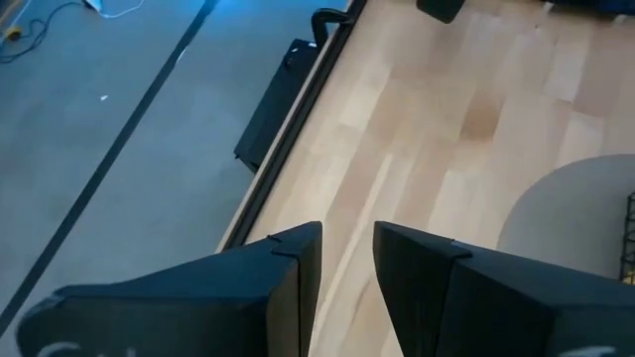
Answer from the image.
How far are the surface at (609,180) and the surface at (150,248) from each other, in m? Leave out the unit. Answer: 1.80
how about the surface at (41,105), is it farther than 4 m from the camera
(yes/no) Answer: No.
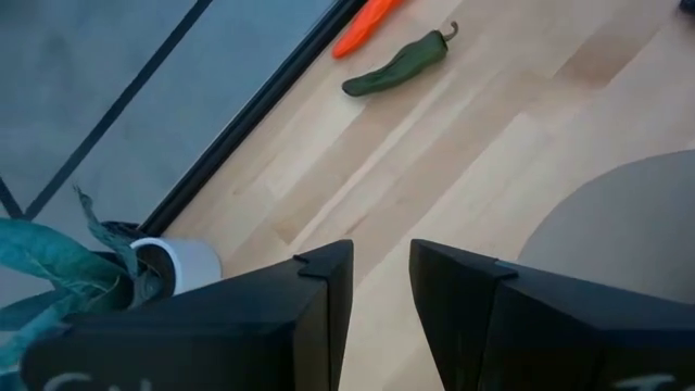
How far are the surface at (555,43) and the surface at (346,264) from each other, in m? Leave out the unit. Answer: 0.43
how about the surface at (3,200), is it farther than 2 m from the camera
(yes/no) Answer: No.
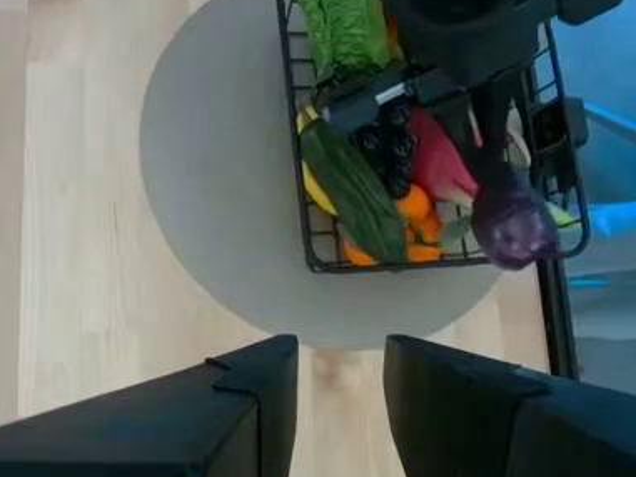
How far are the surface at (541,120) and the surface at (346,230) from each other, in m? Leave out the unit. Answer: 0.26
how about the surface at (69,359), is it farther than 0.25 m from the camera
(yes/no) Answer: Yes.
